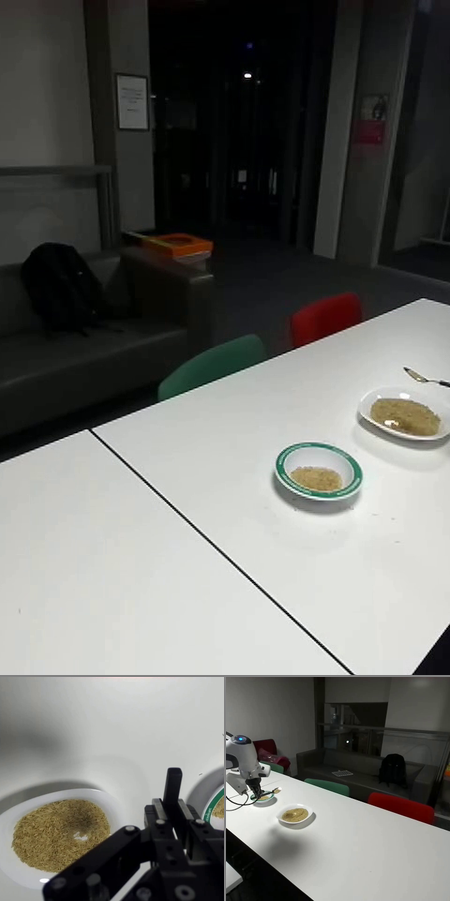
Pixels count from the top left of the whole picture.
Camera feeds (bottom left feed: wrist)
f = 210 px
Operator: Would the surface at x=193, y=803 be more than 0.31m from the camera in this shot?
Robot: Yep.
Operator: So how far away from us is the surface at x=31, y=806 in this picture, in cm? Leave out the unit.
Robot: 31.6
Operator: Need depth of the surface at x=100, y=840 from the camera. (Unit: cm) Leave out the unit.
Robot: 40.7
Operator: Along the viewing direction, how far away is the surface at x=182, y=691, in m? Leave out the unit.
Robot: 0.307
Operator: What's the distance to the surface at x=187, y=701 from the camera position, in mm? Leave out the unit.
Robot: 316
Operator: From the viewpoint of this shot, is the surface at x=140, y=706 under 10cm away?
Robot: Nope.
